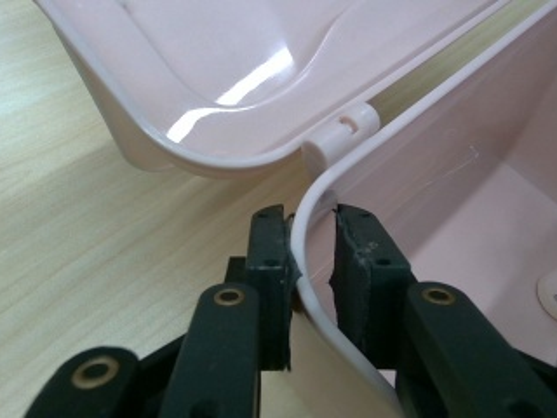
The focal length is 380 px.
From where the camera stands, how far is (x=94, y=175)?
8.76 inches

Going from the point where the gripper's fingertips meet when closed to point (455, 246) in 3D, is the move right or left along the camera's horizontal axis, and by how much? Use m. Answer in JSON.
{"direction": "right", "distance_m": 0.094}

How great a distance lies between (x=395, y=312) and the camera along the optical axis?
7.6cm

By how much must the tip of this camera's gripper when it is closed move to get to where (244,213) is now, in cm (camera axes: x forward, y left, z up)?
(10.8, 3.0, 0.5)

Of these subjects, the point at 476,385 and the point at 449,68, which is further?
the point at 449,68

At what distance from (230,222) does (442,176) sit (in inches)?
5.45

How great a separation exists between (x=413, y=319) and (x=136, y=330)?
0.158 meters

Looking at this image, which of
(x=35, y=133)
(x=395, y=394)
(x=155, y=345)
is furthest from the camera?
(x=35, y=133)

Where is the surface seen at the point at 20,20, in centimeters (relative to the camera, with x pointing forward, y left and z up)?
(27.2, 18.7, 13.7)

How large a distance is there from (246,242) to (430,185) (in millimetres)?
122

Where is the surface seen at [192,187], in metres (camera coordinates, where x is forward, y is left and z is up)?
(0.226, 0.051, 0.013)

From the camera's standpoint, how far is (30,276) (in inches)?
7.59

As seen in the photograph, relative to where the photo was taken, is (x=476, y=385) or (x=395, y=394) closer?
(x=476, y=385)

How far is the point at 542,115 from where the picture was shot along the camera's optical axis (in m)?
0.222

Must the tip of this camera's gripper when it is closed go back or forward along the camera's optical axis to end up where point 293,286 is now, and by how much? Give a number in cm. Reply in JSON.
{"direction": "back", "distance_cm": 3.2}

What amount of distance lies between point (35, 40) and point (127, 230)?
16.7 cm

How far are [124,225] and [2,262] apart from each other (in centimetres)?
6.2

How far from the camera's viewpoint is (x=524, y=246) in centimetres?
22.7

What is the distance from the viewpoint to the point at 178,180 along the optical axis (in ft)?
0.745

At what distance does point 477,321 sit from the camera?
61mm

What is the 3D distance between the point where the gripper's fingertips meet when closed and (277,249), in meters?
0.033

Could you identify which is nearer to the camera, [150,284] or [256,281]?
[256,281]

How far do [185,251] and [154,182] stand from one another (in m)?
0.049

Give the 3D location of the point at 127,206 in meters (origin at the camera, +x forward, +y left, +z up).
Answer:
(0.216, 0.086, 0.001)

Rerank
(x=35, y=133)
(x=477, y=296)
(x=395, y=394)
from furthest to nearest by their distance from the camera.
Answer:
(x=35, y=133) → (x=477, y=296) → (x=395, y=394)

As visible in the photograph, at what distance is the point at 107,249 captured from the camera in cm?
20.3

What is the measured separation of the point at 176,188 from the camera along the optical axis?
224mm
